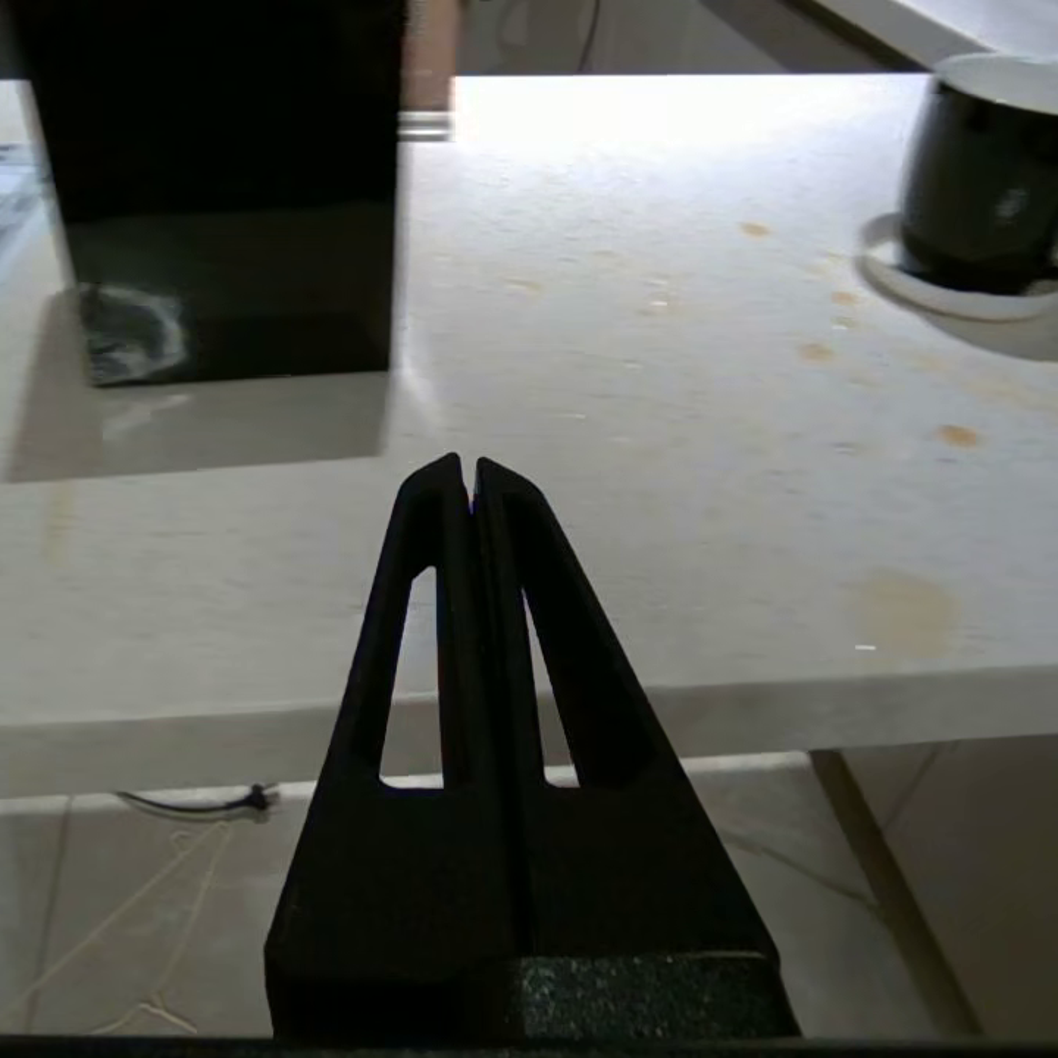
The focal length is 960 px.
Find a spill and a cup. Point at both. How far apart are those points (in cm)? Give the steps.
Spill: at (904, 612), depth ≈ 32.3 cm
Cup: at (1035, 122), depth ≈ 41.3 cm
Offset across the image ≈ 23.3 cm
Depth offset = 41.3 - 32.3 = 9.0 cm
Straight-line distance = sqrt(offset across the image^2 + depth offset^2) = sqrt(23.3^2 + 9.0^2) = 25.0 cm
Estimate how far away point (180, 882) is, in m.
1.159
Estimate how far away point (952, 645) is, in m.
0.312
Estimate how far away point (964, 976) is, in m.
0.992
